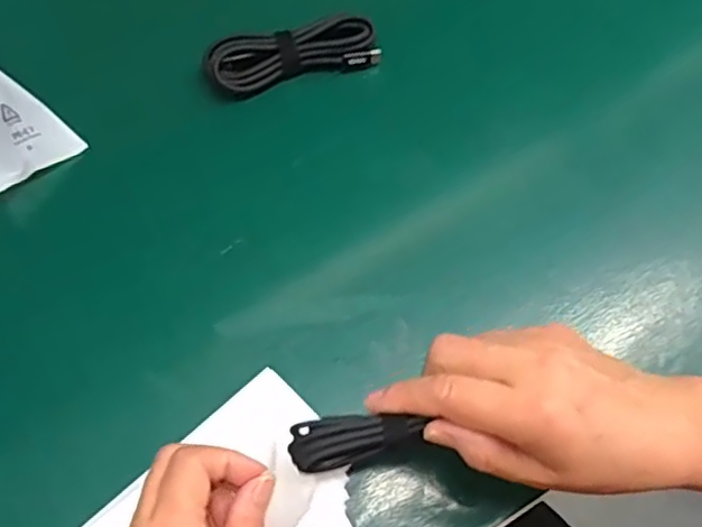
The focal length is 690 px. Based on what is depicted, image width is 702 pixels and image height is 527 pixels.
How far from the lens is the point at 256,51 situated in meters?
0.453

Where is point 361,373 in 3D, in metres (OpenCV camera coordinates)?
(0.006, 0.064, 0.387)

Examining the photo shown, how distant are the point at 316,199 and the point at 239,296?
8.0cm

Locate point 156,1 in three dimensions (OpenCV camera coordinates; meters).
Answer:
(-0.180, -0.238, 0.659)

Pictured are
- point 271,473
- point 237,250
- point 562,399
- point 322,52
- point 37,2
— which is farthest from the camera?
point 37,2

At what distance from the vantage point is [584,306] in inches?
16.43

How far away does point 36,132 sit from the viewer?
416mm

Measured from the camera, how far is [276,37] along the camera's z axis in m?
0.456

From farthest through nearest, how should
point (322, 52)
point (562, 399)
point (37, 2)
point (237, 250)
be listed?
1. point (37, 2)
2. point (322, 52)
3. point (237, 250)
4. point (562, 399)

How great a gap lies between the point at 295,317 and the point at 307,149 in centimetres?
12.0

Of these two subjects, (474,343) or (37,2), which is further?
(37,2)

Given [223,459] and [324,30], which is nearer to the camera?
[223,459]

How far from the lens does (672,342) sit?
0.408 m

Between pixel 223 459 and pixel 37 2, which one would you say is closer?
pixel 223 459

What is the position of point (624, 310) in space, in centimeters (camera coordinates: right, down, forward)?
(16.2, 2.9, 41.7)

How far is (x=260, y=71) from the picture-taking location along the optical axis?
451mm

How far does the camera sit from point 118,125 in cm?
63.9

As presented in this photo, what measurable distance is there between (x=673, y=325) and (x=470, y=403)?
0.592 feet

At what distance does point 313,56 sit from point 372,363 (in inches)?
7.98

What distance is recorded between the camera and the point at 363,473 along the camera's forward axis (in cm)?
36.2

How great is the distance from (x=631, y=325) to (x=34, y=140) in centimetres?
37.2

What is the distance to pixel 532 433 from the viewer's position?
0.946ft

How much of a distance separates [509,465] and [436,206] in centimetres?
18.2
